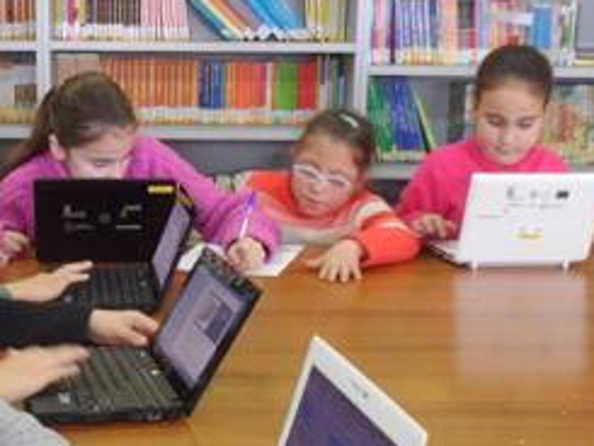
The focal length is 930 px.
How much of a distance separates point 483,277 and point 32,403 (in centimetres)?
102

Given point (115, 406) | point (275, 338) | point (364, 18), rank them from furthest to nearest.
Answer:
point (364, 18), point (275, 338), point (115, 406)

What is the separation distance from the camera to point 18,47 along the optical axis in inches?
115

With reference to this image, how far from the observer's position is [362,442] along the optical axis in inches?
32.8

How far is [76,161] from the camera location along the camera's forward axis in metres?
2.14

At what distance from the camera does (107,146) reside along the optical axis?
2.11 m

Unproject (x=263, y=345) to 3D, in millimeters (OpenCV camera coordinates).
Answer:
(-54, 188, 1434)

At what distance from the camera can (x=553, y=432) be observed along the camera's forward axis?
4.00ft

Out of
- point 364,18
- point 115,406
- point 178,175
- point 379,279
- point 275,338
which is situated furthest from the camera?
point 364,18

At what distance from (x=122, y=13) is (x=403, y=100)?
1.03m

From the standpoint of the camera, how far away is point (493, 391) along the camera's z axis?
1.33 meters

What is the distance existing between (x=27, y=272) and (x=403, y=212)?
99 centimetres

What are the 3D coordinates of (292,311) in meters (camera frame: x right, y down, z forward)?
(-0.01, 0.15, 1.61)

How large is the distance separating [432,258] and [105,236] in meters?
0.69

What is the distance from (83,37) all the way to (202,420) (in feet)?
6.98

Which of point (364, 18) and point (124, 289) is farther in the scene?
point (364, 18)

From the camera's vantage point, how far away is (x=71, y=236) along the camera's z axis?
182 cm

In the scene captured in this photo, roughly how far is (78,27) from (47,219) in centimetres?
139

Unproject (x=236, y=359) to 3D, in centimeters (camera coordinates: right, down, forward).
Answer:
(-9, 20, 137)

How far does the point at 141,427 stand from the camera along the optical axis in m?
1.14

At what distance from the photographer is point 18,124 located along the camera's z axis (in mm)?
3073

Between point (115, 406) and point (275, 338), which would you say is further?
point (275, 338)

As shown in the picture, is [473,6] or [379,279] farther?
[473,6]
